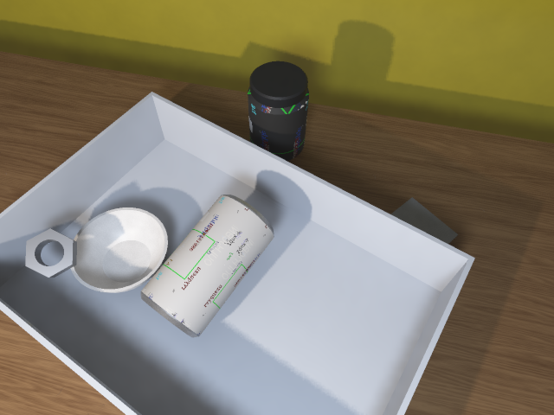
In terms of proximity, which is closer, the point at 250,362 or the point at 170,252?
the point at 250,362

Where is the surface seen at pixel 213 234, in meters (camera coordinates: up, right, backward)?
(-0.024, -0.056, -0.379)

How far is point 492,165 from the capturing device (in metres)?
0.536

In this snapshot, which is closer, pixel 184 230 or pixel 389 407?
pixel 389 407

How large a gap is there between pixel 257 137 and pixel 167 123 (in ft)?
0.361

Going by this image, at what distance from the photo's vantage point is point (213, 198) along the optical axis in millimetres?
498

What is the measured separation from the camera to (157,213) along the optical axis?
0.484 meters

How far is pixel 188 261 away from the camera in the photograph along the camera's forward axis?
371 millimetres

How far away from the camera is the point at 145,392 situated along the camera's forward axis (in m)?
0.379

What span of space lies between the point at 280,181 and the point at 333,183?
0.084 metres

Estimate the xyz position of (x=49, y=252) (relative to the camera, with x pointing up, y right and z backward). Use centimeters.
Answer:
(-4.7, -24.0, -45.5)

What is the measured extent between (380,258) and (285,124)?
0.178 m

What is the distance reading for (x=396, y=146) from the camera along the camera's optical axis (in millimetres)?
552

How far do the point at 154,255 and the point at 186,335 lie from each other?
9.2cm

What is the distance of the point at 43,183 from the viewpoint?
417 mm

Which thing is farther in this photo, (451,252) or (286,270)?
(286,270)

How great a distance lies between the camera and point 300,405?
37.5 centimetres
